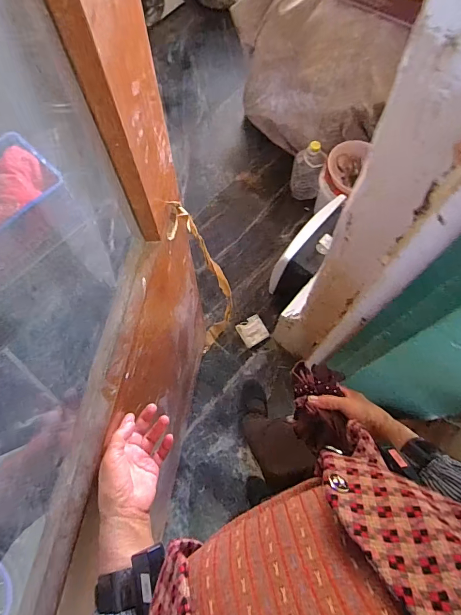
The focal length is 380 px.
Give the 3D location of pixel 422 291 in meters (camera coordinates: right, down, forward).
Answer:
(0.282, -0.023, 0.552)

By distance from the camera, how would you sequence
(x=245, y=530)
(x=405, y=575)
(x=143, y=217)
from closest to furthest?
1. (x=405, y=575)
2. (x=245, y=530)
3. (x=143, y=217)

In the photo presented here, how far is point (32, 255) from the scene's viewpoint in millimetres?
1414

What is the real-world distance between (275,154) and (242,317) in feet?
2.563

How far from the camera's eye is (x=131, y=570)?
1.289 ft

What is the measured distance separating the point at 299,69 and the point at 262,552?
5.299ft

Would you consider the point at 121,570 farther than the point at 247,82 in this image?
No

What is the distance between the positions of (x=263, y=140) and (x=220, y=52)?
0.612 meters

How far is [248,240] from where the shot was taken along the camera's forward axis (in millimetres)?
1588

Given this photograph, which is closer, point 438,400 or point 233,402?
point 438,400

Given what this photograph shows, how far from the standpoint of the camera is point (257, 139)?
1.727m

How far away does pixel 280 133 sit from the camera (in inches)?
64.34

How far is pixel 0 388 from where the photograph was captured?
1.410m

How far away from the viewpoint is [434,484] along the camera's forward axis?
43.5 centimetres

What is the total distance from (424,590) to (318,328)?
32.75 inches

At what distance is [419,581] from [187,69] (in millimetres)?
2190

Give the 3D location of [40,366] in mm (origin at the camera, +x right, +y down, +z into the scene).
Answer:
(-725, 225, 1443)

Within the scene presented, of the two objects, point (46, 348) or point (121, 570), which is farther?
point (46, 348)

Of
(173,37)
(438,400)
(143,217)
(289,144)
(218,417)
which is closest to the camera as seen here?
(143,217)

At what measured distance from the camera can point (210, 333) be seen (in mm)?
1440

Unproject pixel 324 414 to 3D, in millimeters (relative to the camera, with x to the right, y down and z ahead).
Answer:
(141, 161, 569)

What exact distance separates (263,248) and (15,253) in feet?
3.122

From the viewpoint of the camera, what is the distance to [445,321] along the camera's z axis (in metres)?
0.590
